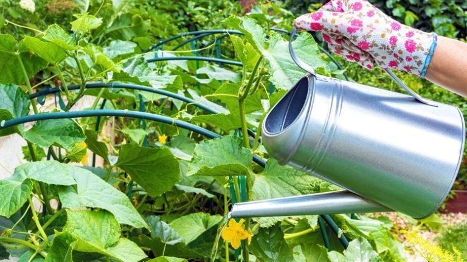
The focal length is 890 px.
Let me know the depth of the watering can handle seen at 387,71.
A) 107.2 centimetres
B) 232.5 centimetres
A
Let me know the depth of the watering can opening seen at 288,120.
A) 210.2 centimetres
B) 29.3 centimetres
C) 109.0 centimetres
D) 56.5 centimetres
C
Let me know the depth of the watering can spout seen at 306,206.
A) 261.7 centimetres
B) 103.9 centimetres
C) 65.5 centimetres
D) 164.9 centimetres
B
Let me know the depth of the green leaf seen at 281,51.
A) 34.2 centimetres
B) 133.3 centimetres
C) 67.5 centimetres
B
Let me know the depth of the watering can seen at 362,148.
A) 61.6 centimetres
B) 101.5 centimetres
B
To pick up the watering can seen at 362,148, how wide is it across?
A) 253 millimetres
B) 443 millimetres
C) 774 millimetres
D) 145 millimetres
D
